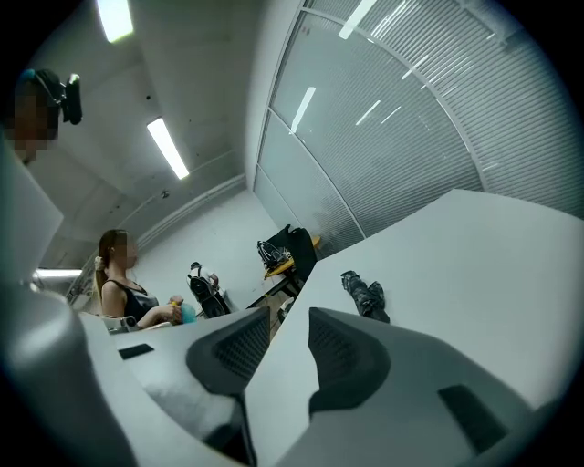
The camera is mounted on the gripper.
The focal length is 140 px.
the camera and the point at x=370, y=140 more than 1ft apart? Write 1 for yes and 0 for no. -> 1
Estimate, in the real 3D scene, the distance from the point at x=172, y=236 to the point at x=353, y=223. (Unit: feet) -> approximately 11.5ft
Could you check if the point at x=180, y=244 is closer to the camera than 5ft? Write 1 for yes and 0 for no. -> 0
